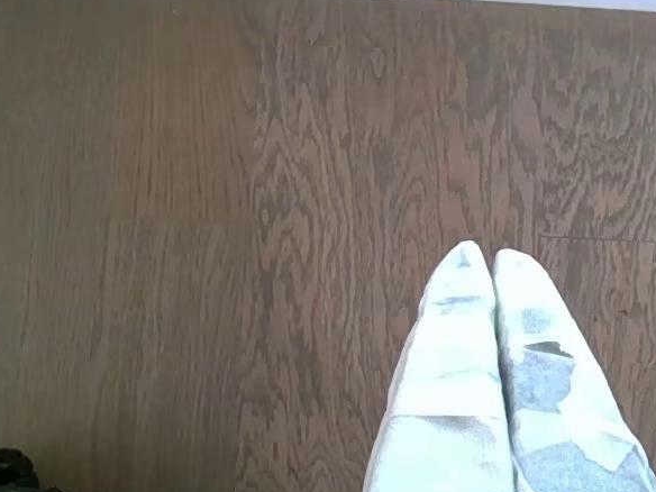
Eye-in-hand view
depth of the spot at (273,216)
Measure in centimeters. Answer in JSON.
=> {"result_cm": 67.3}
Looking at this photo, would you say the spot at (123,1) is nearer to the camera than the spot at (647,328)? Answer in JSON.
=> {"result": false}
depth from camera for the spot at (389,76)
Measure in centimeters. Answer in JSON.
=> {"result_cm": 68.3}
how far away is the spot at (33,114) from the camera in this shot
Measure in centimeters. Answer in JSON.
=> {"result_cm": 71.1}
